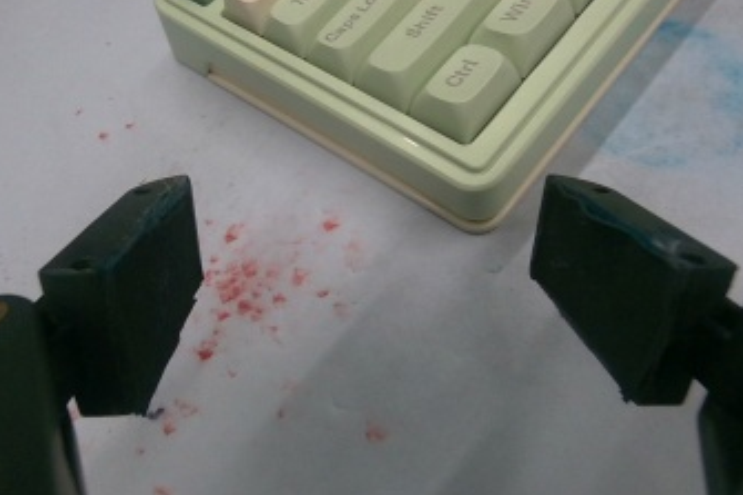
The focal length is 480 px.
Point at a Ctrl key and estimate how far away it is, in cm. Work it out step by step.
Position in the image: (477, 81)
Edge pixels: (435, 129), (498, 54)
Size in pixels = √((498 - 435)² + (129 - 54)²) = 98 px
Real size ≈ 2.2 cm
Distance = focal length × real size / size in pixels = 480 × 2.2 / 98 = 10.8 cm
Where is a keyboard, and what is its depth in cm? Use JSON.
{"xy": [440, 72], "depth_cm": 11.7}
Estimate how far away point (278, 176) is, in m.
0.15
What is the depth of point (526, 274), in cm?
11.8
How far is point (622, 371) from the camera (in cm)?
8.1
